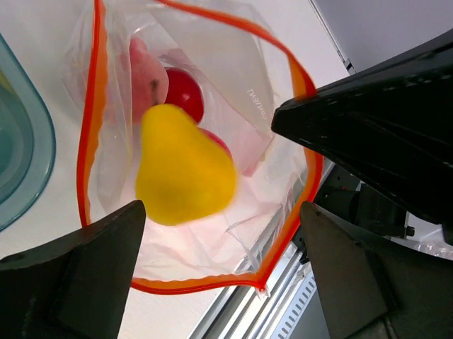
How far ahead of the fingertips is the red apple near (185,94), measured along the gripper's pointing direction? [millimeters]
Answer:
Roughly 161 millimeters
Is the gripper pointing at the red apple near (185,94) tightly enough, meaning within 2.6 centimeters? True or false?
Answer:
False
